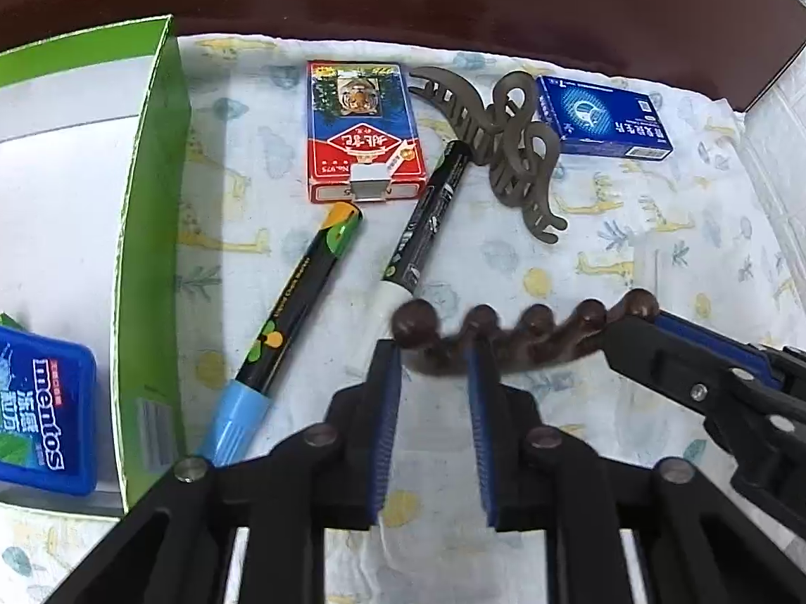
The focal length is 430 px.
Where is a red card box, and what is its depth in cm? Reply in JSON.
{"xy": [364, 130], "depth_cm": 21.0}
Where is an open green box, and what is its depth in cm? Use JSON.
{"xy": [152, 221], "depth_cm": 13.8}
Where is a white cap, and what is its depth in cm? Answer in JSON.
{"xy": [426, 221], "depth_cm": 20.0}
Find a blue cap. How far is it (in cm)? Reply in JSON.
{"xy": [238, 422], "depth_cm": 14.3}
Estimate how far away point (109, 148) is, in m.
0.179
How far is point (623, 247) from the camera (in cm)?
24.9
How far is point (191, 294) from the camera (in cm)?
16.8
